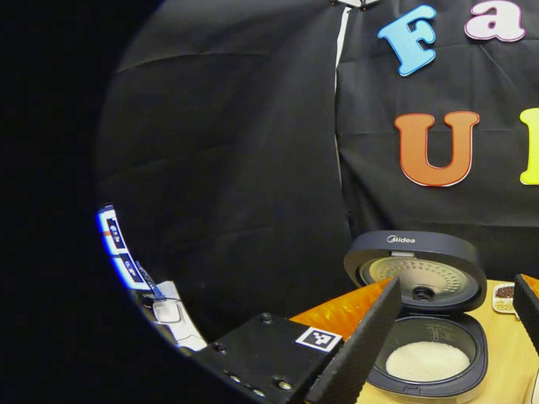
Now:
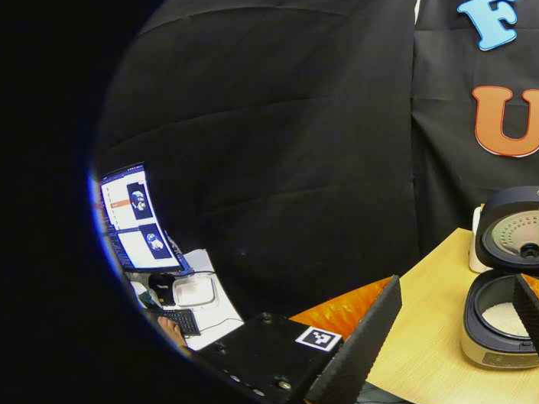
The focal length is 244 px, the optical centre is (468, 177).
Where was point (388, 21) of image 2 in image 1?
[310, 56]
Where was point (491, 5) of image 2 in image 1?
[410, 26]
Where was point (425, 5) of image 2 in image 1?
[350, 34]
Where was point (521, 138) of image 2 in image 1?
[447, 166]
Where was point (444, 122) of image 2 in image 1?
[370, 156]
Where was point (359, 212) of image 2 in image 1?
[298, 251]
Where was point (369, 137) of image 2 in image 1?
[297, 177]
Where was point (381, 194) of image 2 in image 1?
[317, 232]
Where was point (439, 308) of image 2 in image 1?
hidden
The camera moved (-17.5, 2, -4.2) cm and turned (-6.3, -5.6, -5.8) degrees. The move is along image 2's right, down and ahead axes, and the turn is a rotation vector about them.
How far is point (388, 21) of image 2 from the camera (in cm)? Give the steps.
In image 1: (310, 56)
Lens distortion: too large to triangulate
Estimated depth ~ 71.4 cm
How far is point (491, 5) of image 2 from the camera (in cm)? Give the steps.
In image 1: (410, 26)
Lens distortion: too large to triangulate
Estimated depth ~ 76.0 cm
